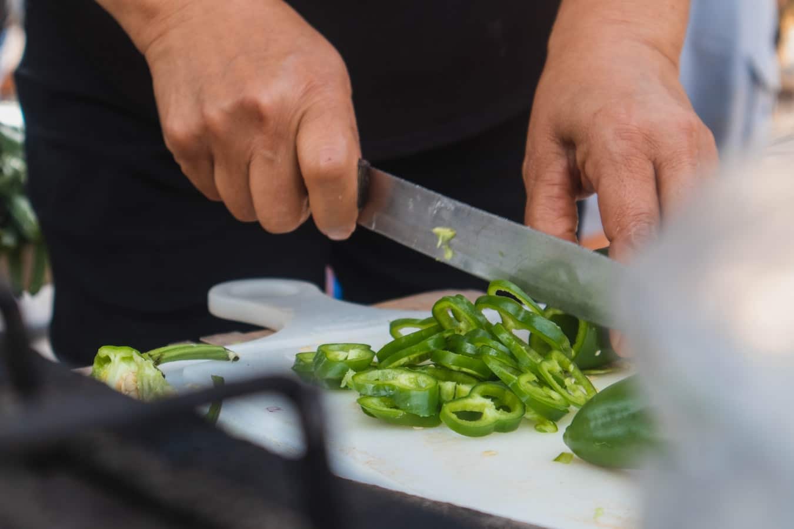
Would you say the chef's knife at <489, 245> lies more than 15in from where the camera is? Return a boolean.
true
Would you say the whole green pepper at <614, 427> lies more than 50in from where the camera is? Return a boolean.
false
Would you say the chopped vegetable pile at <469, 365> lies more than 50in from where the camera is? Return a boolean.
false
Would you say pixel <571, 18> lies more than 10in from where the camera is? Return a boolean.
true
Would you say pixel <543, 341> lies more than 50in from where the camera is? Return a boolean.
false
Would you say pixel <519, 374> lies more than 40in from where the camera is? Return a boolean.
false
